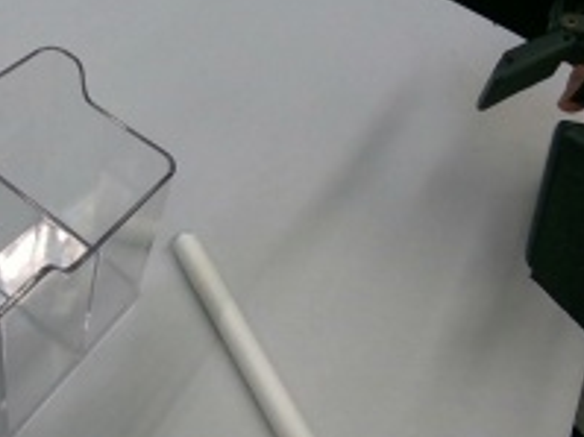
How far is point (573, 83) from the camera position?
12.42 inches

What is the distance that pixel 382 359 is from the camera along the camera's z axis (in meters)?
0.301

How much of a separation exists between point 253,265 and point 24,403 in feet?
0.413

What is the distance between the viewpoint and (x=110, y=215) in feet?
0.816

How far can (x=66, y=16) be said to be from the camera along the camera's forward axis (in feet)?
1.208

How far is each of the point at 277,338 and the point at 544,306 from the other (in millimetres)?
146

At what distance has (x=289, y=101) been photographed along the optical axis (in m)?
0.383

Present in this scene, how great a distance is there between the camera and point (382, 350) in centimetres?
30.3

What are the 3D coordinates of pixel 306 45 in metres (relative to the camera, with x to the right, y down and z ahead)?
(0.009, -0.114, 0.419)

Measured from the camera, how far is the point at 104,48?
36.2 cm

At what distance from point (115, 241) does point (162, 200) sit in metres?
0.026

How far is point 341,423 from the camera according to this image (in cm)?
27.7

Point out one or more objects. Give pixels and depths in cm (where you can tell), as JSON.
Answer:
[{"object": "clear plastic divided box", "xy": [39, 209]}, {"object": "white pen", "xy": [256, 379], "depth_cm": 26.5}]

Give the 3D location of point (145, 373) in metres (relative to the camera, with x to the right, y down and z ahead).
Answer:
(-0.061, 0.064, 0.260)

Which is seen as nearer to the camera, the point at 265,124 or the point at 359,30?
the point at 265,124

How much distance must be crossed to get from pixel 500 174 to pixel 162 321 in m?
0.228

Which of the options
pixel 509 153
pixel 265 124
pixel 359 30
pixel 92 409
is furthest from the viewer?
pixel 359 30

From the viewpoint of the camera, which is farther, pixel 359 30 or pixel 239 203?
pixel 359 30
